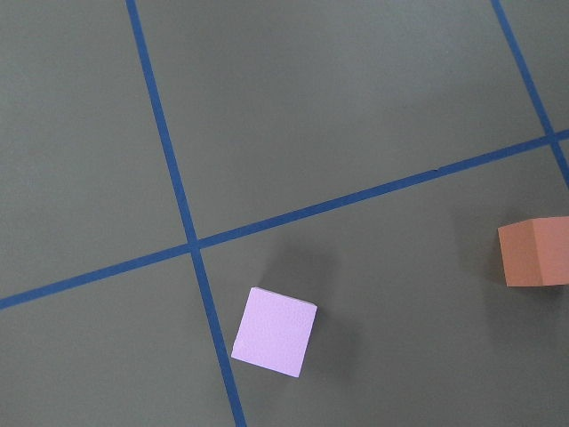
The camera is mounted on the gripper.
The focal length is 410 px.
breadth of the purple block at pixel [276, 326]: 58 millimeters
the purple block at pixel [276, 326] depth estimate: 353 millimeters
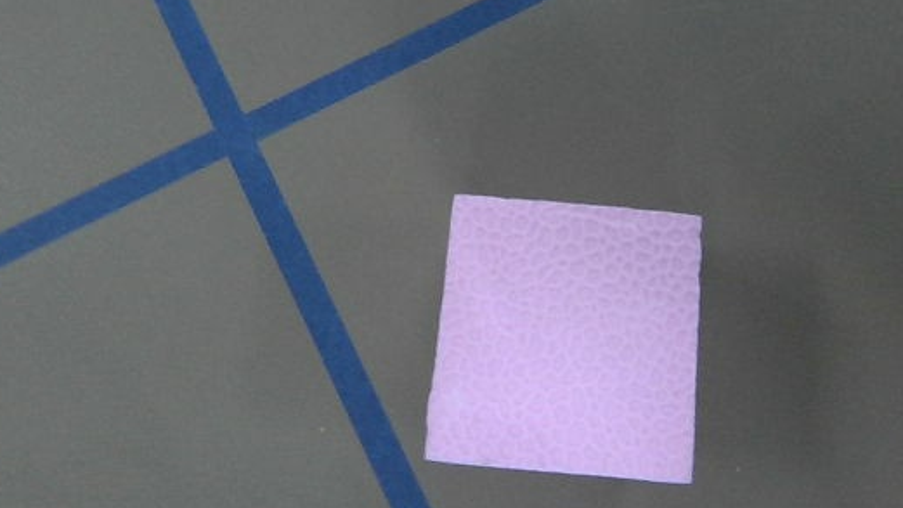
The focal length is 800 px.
breadth of the light pink block at pixel [567, 319]: 58 millimeters
the light pink block at pixel [567, 319] depth estimate: 183 millimeters
